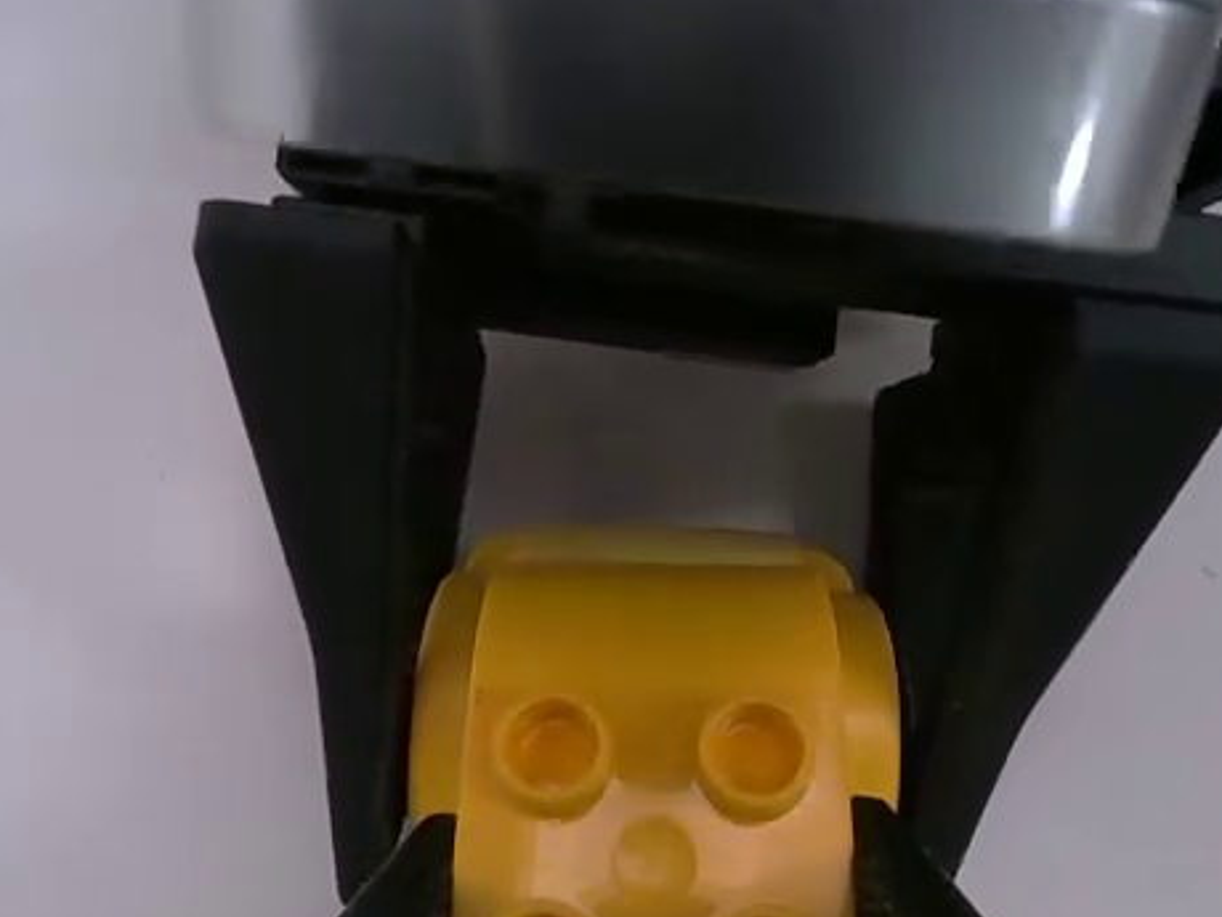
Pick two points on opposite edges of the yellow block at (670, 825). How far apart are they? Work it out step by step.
Physical size ≈ 3.1 cm
Edge pixels: (458, 825), (848, 825)
Apparent size = 848 − 458 = 390 px
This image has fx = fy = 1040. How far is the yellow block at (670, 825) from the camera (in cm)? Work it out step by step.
Depth = focal length × physical size ÷ apparent size = 1040 × 3.1 ÷ 390 = 8.3 cm
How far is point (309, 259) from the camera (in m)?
0.094
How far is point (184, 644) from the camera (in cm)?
14.7
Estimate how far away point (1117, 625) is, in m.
0.153
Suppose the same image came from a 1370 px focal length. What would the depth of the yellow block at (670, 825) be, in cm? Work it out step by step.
Depth = focal length × physical size ÷ apparent size = 1370 × 3.1 ÷ 390 = 10.9 cm
